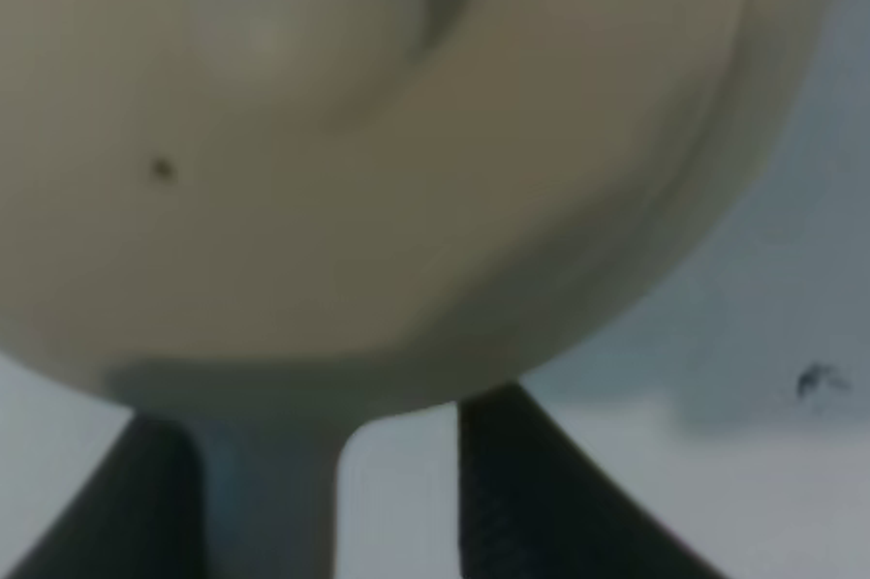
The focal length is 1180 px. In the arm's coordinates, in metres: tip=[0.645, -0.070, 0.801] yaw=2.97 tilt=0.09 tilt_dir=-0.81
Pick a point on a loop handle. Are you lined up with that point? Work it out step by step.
Loop handle: pixel (272, 512)
Where the gripper would land: (300, 437)
Error right in the picture: about -0.002 m
Error up in the picture: about 0.007 m, ignoring height (the point only appears below the landing spot because of the viewpoint)
Picture right, in the arm's axes = (cos(yaw), sin(yaw)) = (cos(2.97), sin(2.97)) = (-0.985, 0.171)
Picture up, in the arm's axes = (-sin(yaw), cos(yaw)) = (-0.171, -0.985)
Move = error right * picture right + error up * picture up = -0.002 * (-0.985, 0.171) + 0.007 * (-0.171, -0.985) = (0.001, -0.007) m
New position = tip + move = (0.645, -0.070) + (0.001, -0.007) = (0.646, -0.077) m
Length of the move = sqrt(0.001^2 + (-0.007)^2) = 0.007 m
Lined up (within 0.02 m)? 0.007 < 0.02, so yes
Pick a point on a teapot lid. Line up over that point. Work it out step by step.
Teapot lid: pixel (272, 6)
Where the gripper would land: (300, 437)
Error right in the picture: about -0.003 m
Error up in the picture: about 0.050 m
Picture right, in the arm's axes = (cos(yaw), sin(yaw)) = (cos(2.97), sin(2.97)) = (-0.985, 0.171)
Picture up, in the arm's axes = (-sin(yaw), cos(yaw)) = (-0.171, -0.985)
Move = error right * picture right + error up * picture up = -0.003 * (-0.985, 0.171) + 0.050 * (-0.171, -0.985) = (-0.006, -0.050) m
New position = tip + move = (0.645, -0.070) + (-0.006, -0.050) = (0.639, -0.120) m
Length of the move = sqrt((-0.006)^2 + (-0.050)^2) = 0.050 m
Lined up to begin with (within 0.02 m)? 0.050 >= 0.02, so no
